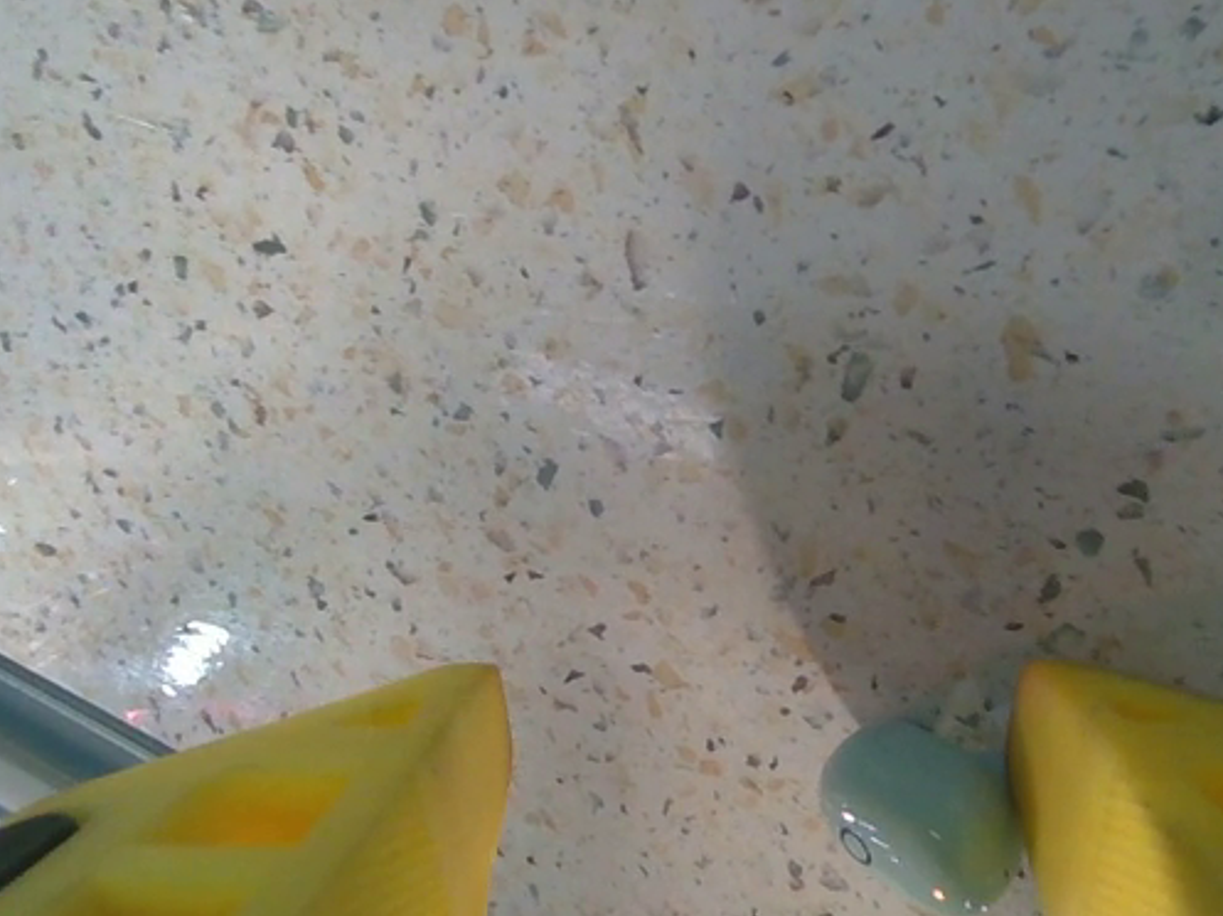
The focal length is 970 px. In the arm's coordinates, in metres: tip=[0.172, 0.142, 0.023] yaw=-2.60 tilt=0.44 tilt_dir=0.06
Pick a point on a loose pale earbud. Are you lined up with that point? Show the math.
Loose pale earbud: at (921, 818)
Spot straight below the gripper: (814, 632)
Offset right in the image ≈ 0.015 m
Offset up in the image ≈ -0.012 m
Image right, in the arm's axes = (cos(yaw), sin(yaw)) = (cos(-2.60), sin(-2.60)) = (-0.857, -0.516)
Image up, in the arm's axes = (-sin(yaw), cos(yaw)) = (0.516, -0.857)
Move = offset right · image right + offset up · image up = 0.015 · (-0.857, -0.516) + (-0.012) · (0.516, -0.857) = (-0.019, 0.003) m
New position = tip + move = (0.172, 0.142) + (-0.019, 0.003) = (0.153, 0.145) m
Length of the move = √((-0.019)² + 0.003²) = 0.019 m
Lined up (within 0.02 m)? 0.019 < 0.02, so yes
